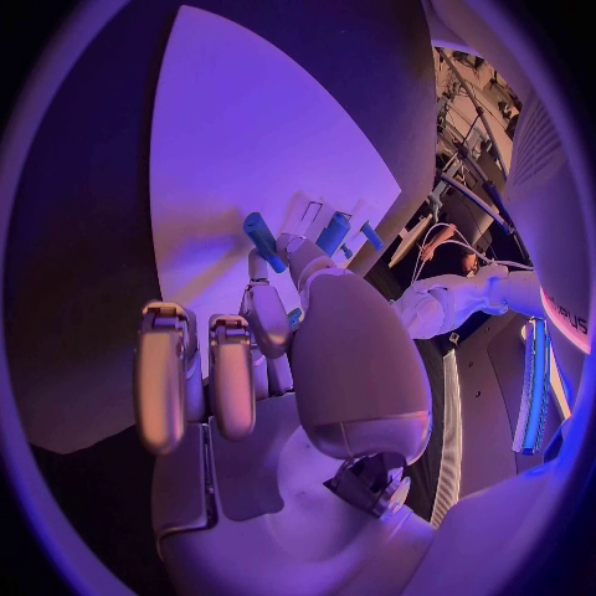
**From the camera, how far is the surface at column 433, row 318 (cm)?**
approximately 28.6 cm

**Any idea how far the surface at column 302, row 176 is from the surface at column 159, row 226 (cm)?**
approximately 10.5 cm

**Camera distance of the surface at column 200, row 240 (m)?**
approximately 0.101 m

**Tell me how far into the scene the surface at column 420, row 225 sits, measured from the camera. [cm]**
approximately 126.5 cm

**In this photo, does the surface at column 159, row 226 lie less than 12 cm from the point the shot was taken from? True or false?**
true

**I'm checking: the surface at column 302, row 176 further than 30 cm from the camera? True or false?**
false

